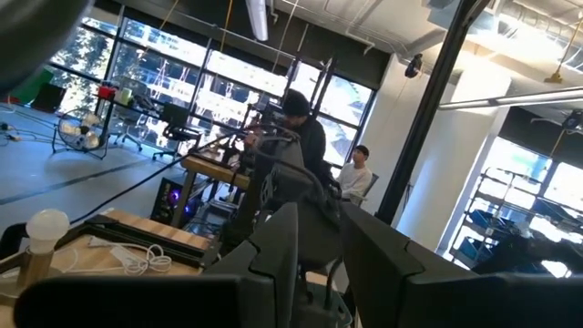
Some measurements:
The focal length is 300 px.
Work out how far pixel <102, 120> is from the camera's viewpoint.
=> 4227 mm
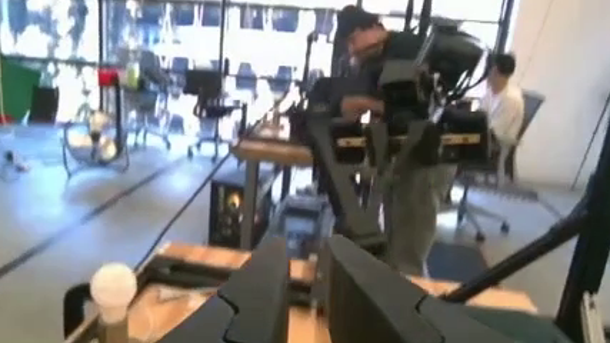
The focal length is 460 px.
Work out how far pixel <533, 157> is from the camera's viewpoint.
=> 4529 mm
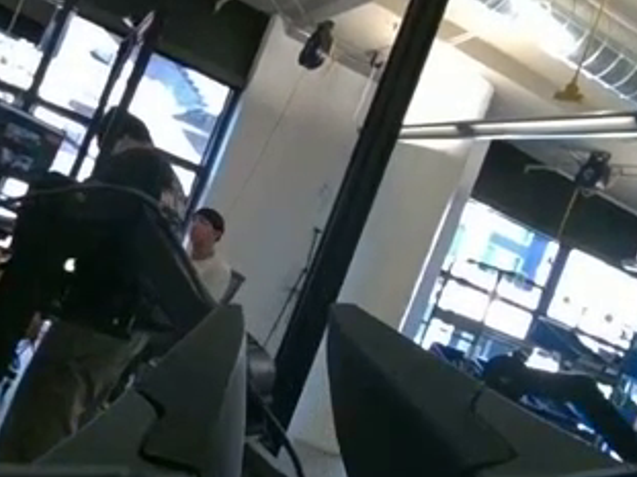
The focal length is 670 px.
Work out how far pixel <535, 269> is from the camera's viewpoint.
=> 5383 mm
